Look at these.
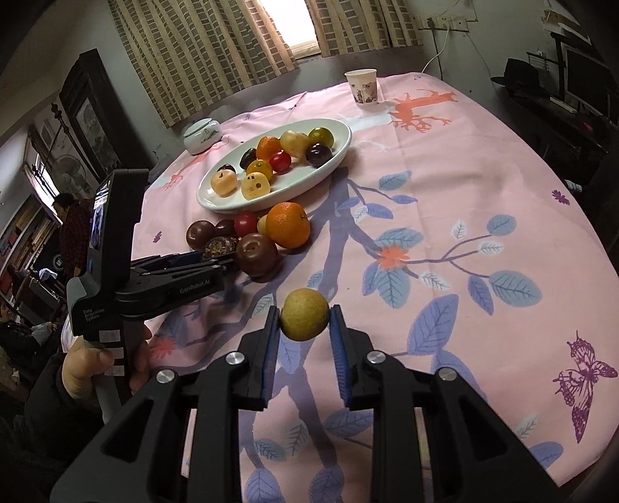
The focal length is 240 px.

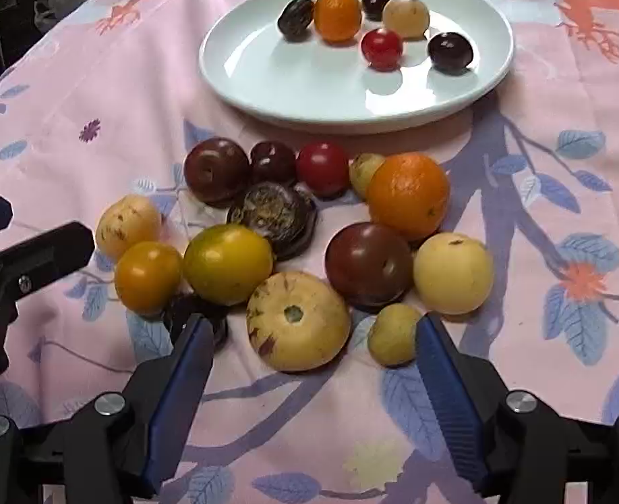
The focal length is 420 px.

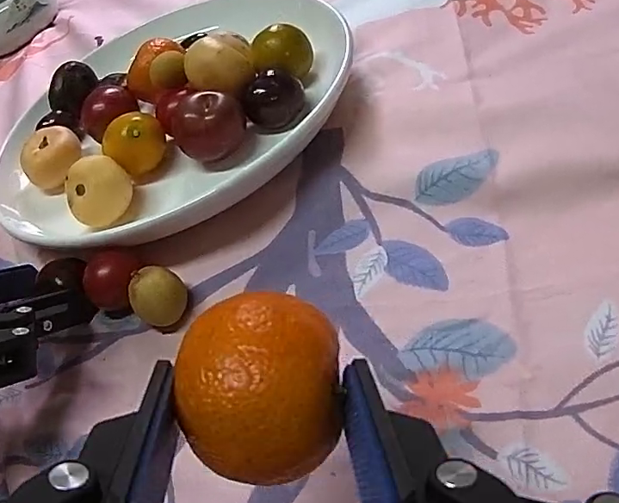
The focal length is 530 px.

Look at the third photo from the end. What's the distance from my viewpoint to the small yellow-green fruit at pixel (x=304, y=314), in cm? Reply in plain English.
The range from the camera to the small yellow-green fruit at pixel (x=304, y=314) is 10.9 centimeters.
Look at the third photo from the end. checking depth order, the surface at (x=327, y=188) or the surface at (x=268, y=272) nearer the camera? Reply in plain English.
Looking at the surface at (x=327, y=188) and the surface at (x=268, y=272), the camera sits closer to the surface at (x=268, y=272).
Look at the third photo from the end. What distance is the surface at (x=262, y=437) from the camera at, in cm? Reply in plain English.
The depth of the surface at (x=262, y=437) is 10.7 centimeters.
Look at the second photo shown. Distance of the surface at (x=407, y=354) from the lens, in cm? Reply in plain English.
From the lens, the surface at (x=407, y=354) is about 17.5 centimeters away.
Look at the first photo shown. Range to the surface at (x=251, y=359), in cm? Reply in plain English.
Judging by eye, the surface at (x=251, y=359) is 7.8 centimeters from the camera.
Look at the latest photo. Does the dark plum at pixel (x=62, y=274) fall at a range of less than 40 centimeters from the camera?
Yes.
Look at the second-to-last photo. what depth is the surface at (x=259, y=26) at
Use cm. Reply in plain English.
The surface at (x=259, y=26) appears at a camera distance of 34.9 centimeters.
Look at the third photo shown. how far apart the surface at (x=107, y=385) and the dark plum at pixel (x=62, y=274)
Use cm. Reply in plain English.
Taking depth into account, the surface at (x=107, y=385) and the dark plum at pixel (x=62, y=274) are 6.7 centimeters apart.
